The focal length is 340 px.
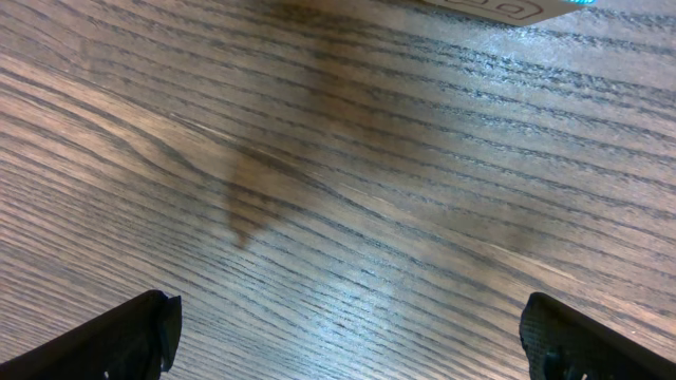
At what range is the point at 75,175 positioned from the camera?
0.396 ft

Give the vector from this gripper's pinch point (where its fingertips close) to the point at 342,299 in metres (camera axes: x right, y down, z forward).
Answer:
(0.002, 0.005, 0.029)

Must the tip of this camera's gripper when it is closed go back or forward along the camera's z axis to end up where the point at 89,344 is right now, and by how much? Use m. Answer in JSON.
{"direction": "back", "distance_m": 0.030}

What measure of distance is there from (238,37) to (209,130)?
0.030m

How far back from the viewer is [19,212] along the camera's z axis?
128 millimetres

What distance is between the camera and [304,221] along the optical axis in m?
0.116

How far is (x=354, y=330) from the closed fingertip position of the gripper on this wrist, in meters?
0.038

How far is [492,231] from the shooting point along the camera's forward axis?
4.34 inches

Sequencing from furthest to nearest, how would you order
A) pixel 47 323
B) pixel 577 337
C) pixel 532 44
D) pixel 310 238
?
pixel 47 323 > pixel 310 238 > pixel 532 44 > pixel 577 337

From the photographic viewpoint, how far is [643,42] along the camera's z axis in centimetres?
9.0

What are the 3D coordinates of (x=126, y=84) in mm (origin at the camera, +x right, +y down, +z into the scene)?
(-68, -34, 108)

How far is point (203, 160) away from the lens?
11.4 centimetres

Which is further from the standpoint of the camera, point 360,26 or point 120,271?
point 120,271

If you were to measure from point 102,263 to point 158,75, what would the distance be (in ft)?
0.252

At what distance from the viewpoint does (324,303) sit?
4.93 inches

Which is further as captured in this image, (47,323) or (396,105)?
(47,323)

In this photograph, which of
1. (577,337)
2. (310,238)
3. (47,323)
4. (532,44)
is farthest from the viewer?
(47,323)

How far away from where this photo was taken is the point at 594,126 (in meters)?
0.097

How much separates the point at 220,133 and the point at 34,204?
0.080 metres

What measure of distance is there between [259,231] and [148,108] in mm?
54

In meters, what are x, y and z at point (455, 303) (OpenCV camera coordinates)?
(0.041, 0.039, 0.120)

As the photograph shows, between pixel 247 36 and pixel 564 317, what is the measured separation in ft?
0.360

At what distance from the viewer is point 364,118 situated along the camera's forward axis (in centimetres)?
10.4

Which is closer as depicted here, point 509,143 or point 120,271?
point 509,143

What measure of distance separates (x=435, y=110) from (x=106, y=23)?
10.3cm

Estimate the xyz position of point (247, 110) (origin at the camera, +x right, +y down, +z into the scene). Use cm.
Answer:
(-2.9, -2.5, 10.7)

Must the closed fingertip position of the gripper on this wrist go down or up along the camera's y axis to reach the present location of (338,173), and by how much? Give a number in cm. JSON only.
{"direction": "up", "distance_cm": 3.9}
